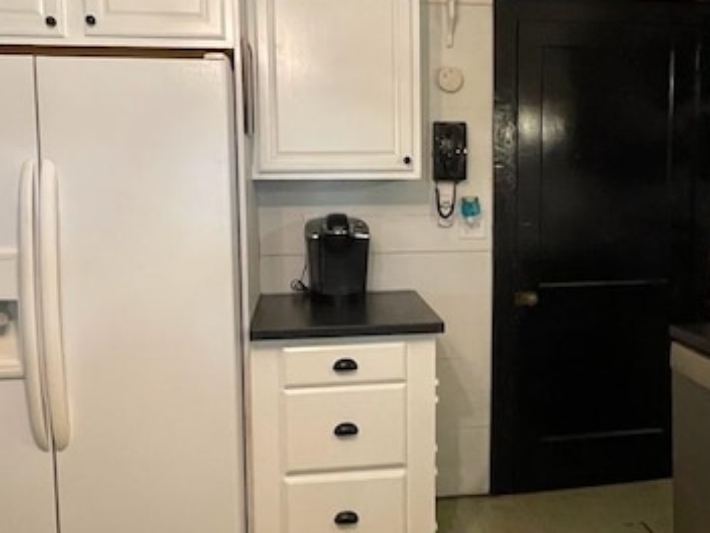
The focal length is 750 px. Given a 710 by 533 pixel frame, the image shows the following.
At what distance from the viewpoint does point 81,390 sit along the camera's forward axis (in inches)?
89.1

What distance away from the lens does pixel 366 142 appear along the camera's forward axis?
2711 millimetres

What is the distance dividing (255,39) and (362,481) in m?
1.56

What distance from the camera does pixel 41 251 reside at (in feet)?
7.06

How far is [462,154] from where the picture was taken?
118 inches

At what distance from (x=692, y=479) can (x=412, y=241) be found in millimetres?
1388

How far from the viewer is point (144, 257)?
222 cm

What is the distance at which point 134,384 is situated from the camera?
2.27 metres

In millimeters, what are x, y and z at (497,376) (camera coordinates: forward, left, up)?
(3173, -612, -468)

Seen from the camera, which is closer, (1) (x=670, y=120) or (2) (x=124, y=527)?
(2) (x=124, y=527)

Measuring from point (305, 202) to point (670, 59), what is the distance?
1658mm

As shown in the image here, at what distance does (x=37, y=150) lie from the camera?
84.9 inches

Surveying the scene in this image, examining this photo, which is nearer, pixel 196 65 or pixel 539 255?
pixel 196 65

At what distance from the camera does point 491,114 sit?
9.96 ft

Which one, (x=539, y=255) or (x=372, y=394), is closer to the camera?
(x=372, y=394)

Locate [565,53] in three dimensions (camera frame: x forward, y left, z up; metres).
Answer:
(3.02, -0.88, 0.89)

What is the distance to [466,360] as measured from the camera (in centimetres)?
317

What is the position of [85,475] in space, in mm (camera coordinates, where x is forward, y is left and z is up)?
(2304, 770, -603)

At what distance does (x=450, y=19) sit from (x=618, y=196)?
40.4 inches

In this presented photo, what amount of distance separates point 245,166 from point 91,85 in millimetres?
510

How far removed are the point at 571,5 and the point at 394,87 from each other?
0.91 m
